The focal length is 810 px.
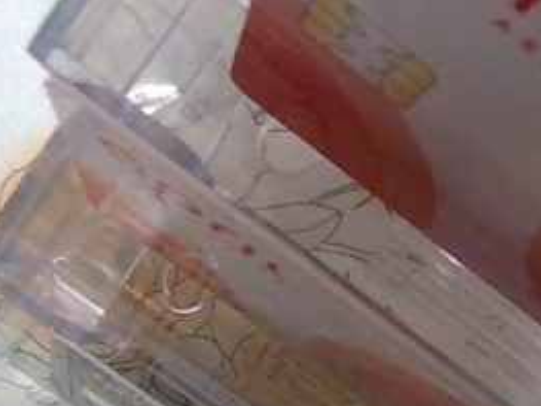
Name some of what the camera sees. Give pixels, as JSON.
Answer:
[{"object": "clear rack", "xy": [134, 207]}]

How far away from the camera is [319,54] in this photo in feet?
0.230

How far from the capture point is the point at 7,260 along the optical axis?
13.9cm

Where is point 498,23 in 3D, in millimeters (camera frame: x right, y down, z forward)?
(15, -12, 52)

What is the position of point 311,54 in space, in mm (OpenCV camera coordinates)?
(4, -13, 71)

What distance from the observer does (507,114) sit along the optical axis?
5.9 cm

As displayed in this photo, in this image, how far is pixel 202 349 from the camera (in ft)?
0.456

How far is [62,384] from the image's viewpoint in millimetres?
141

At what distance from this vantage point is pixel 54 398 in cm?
14.1

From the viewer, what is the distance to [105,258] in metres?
0.138

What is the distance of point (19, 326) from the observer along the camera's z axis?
140 millimetres
